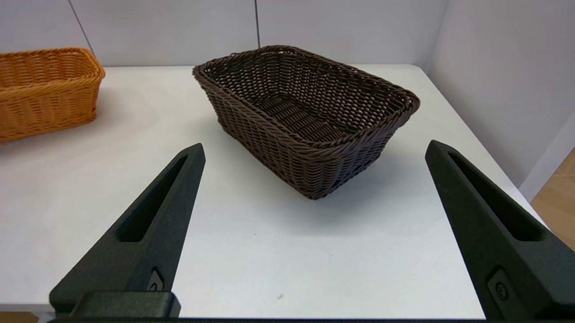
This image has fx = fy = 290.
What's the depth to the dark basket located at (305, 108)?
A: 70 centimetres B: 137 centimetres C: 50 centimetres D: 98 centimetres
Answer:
C
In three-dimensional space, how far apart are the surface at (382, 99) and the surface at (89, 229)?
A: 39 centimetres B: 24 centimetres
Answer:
A
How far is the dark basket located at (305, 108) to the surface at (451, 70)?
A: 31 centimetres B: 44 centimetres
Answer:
A
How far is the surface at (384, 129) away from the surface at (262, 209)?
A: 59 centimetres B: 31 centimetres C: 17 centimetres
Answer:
C
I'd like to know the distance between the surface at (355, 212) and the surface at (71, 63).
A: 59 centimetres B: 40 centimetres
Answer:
A
